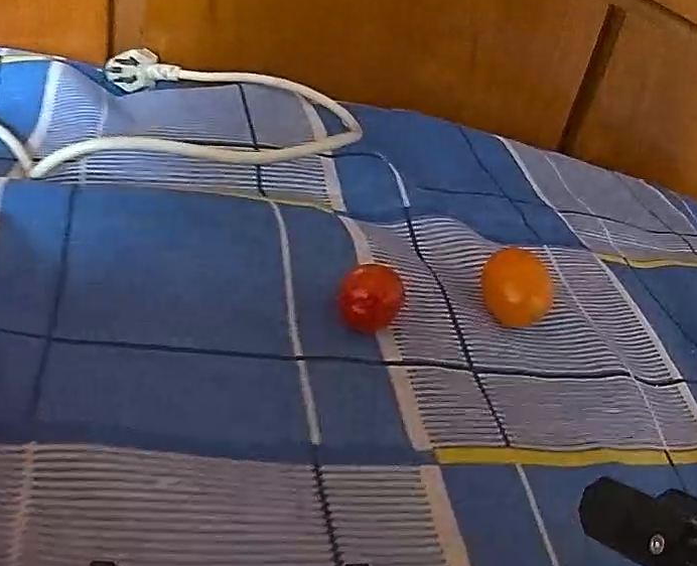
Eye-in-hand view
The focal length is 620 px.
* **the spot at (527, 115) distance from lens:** 20.1in
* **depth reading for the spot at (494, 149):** 17.7in
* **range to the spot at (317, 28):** 16.9in
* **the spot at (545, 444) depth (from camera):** 9.1in
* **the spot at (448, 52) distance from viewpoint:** 18.2in
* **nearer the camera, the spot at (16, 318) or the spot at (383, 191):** the spot at (16, 318)
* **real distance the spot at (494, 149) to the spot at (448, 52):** 3.4in
